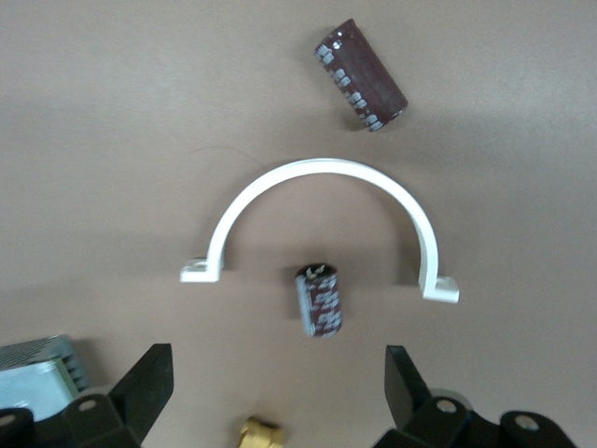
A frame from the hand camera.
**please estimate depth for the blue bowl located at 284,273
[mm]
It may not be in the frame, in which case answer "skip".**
skip

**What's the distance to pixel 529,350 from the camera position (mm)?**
301 mm.

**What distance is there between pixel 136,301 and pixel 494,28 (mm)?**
320 mm.

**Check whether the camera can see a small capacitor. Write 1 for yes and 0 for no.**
1

